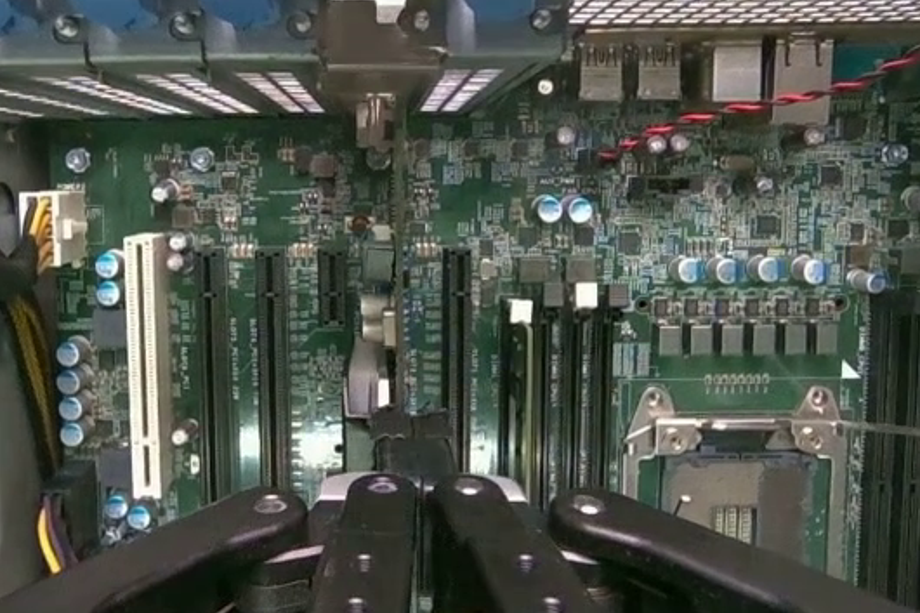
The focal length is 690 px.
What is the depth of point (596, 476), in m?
0.230
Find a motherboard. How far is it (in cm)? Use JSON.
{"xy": [639, 320], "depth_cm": 22.7}
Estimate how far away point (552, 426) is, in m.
0.229
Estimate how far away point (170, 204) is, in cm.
22.7
